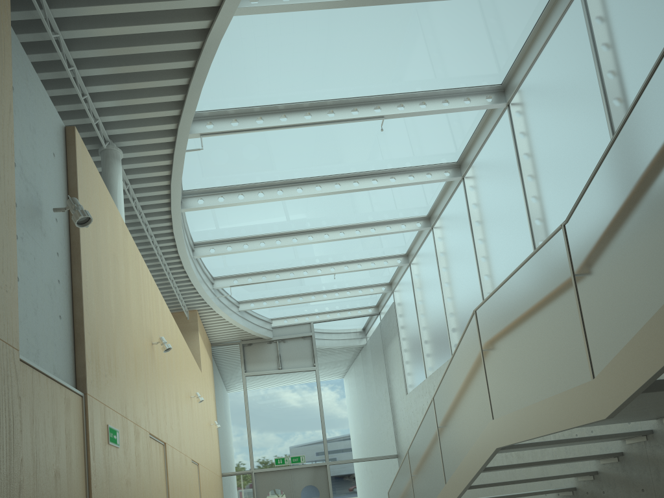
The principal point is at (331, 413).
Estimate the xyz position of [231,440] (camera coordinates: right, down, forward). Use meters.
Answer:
(-2.64, 0.70, 14.52)

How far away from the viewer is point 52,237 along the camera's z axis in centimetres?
363

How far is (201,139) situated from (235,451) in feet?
29.5

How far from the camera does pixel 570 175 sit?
5981 mm

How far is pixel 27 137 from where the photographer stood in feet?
11.1

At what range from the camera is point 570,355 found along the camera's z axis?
3502mm

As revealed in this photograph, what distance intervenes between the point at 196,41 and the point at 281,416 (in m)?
10.4

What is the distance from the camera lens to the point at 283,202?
9044 mm

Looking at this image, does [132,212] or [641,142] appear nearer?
[641,142]

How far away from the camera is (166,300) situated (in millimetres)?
11165

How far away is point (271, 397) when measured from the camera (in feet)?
48.6

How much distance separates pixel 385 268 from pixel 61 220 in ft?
31.9

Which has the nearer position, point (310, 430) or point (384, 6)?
point (384, 6)

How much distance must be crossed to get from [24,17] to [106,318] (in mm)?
2472

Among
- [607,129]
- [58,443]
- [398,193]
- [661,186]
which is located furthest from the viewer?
[398,193]

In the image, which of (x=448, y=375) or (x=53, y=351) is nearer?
(x=53, y=351)

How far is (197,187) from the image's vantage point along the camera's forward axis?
8.13 metres

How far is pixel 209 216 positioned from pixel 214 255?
1023 millimetres

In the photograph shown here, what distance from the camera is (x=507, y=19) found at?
19.8ft

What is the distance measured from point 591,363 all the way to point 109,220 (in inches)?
164

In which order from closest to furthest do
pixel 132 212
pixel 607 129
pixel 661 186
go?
pixel 661 186, pixel 607 129, pixel 132 212

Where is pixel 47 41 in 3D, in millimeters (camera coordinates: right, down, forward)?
(-2475, -3237, 4785)

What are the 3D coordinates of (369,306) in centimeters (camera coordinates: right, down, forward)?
(107, -303, 1550)
